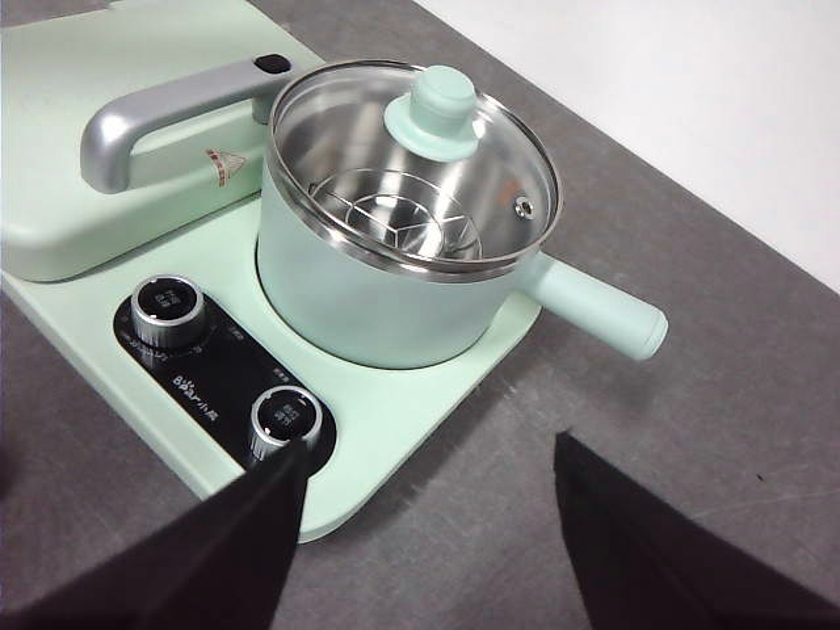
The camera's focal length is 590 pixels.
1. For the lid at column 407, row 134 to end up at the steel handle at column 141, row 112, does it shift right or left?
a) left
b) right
a)
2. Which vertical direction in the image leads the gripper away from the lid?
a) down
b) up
a)
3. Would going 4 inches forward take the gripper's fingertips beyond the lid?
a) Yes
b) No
b)
